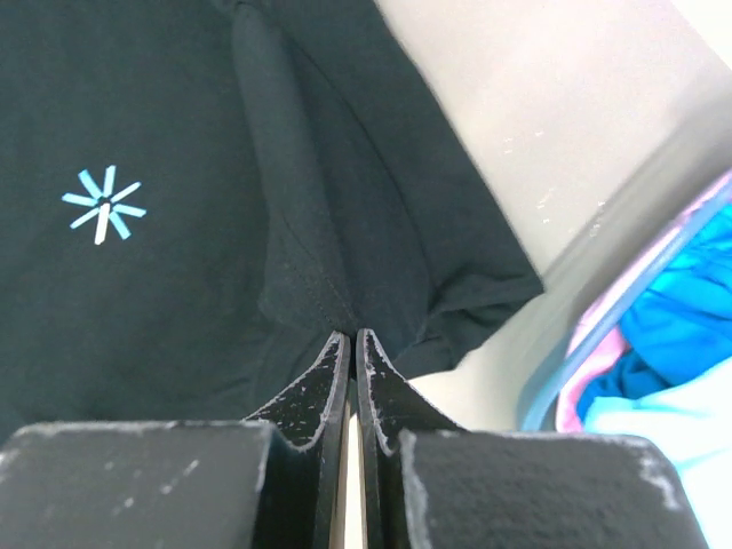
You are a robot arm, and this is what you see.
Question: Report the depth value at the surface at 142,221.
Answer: around 32.3cm

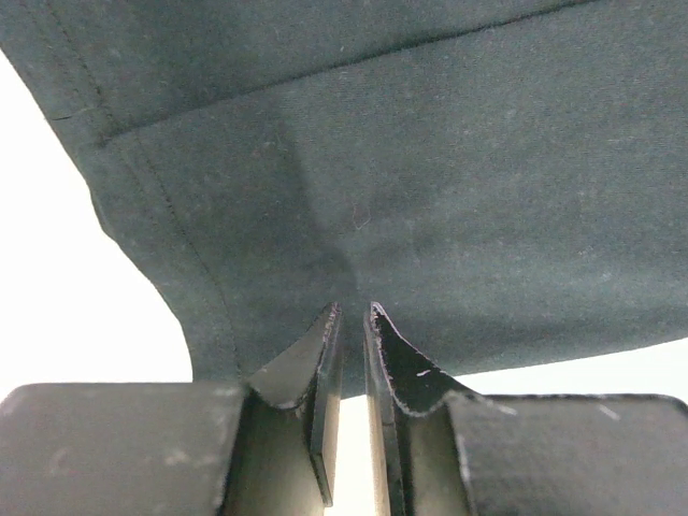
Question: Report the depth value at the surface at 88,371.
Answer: around 20.1cm

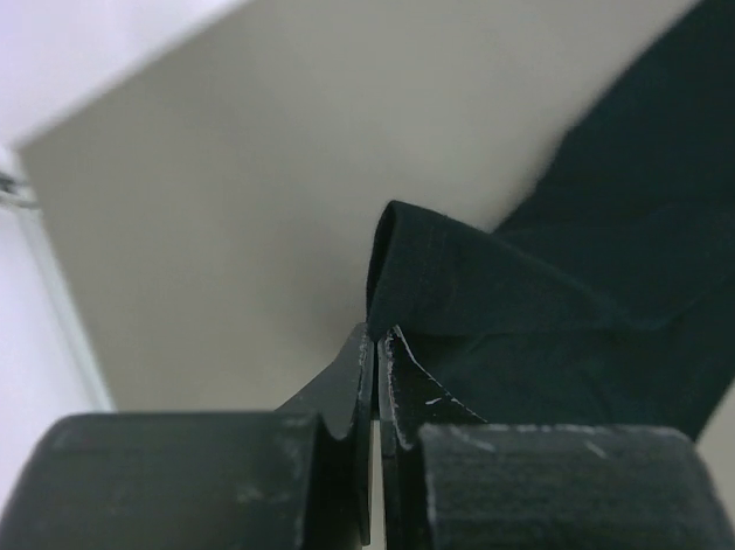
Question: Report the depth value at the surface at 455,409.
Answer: around 8.2cm

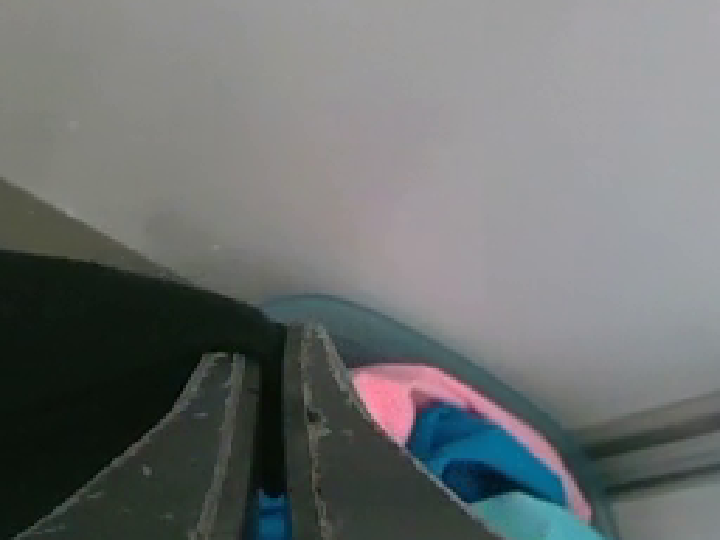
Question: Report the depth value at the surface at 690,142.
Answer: around 38.6cm

